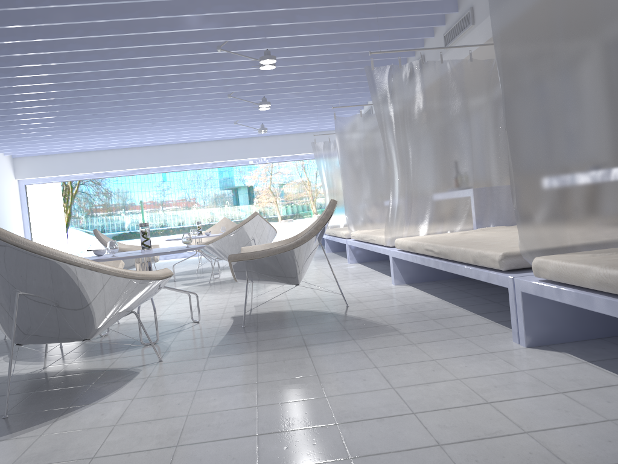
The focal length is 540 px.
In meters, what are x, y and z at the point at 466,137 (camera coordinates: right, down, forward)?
(1.35, -0.81, 4.58)

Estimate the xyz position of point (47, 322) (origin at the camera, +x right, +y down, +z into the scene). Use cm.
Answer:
(-113, 39, 230)

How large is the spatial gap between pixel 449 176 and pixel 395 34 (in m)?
2.04

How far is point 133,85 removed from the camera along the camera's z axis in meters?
6.56

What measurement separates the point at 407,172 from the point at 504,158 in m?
0.87

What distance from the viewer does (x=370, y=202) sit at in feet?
22.2

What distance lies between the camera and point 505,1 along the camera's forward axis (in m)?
2.31

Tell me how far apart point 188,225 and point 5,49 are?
8327mm

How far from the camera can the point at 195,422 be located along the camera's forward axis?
183 centimetres

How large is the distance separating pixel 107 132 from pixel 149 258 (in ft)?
22.6

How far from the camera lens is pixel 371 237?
540cm

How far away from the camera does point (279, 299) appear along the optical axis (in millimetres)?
4357

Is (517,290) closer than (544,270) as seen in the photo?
No

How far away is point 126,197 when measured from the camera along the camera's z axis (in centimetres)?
1308

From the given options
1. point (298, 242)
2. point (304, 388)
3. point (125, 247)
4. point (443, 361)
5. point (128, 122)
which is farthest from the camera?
point (128, 122)

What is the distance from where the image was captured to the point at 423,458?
140 cm

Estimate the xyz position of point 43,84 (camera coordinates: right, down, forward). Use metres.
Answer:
(-3.04, -1.69, 6.13)

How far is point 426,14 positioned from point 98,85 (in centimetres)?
394

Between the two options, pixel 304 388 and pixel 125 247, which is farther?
pixel 125 247

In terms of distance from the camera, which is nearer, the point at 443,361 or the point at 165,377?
the point at 443,361

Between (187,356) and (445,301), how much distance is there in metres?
1.74

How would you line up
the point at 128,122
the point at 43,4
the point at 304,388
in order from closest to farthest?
1. the point at 304,388
2. the point at 43,4
3. the point at 128,122

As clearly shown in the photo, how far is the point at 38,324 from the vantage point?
231 cm
